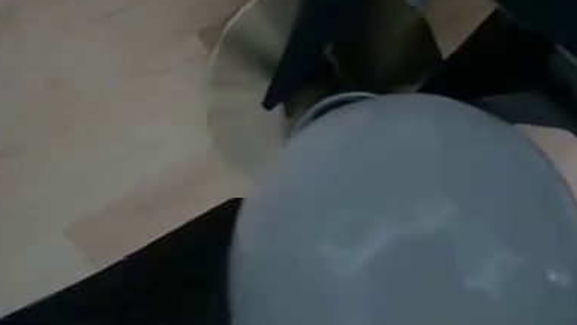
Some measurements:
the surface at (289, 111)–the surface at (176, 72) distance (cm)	4.9
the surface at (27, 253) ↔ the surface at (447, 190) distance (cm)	19.3
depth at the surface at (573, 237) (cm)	6.4
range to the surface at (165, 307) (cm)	6.8
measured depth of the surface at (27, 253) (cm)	20.7
